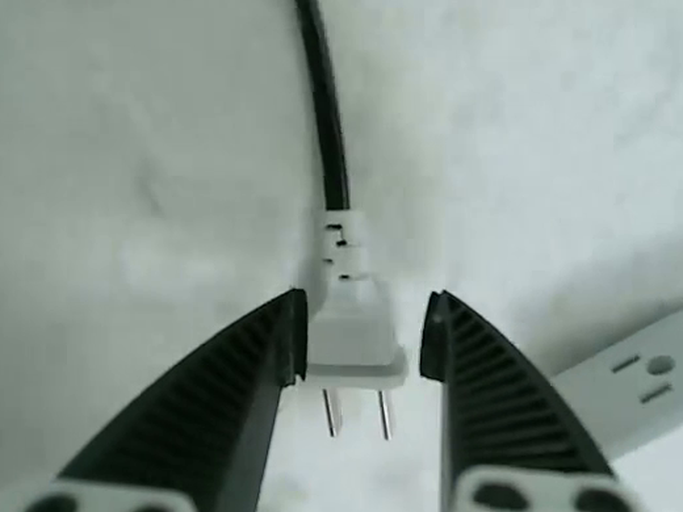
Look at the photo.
Query: the depth at the spot at pixel <164, 68>?
Result: ~0.120 m
Query: How far away does the white two-prong plug at <353, 338> sit from the point where this was shot?
Result: ~0.125 m
Query: From where this photo was taken, how far away is the white outlet socket at <662, 377>?
Result: ~0.124 m
Query: Find the depth of the spot at pixel <22, 215>.
Result: ~0.131 m
Query: distance camera the spot at pixel <129, 360>
Result: ~0.145 m
Query: Checking: how far is the spot at pixel <290, 150> from my camera right now?
Result: ~0.126 m
Query: From the camera, how far is the spot at pixel <193, 302>?
Result: ~0.139 m
